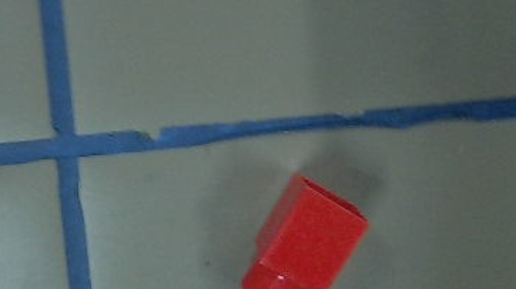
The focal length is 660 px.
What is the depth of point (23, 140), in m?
0.287
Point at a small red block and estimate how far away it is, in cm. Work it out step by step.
Position in the image: (312, 232)
Endpoints: (261, 231), (335, 276)
Size in the image = sqrt((335 - 261)**2 + (276 - 231)**2) = 87 px
Physical size ~ 3.6 cm
Distance from the camera = focal length * physical size / size in the image = 660 * 3.6 / 87 = 27.3 cm
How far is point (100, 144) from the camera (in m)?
0.288
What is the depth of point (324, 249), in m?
0.266
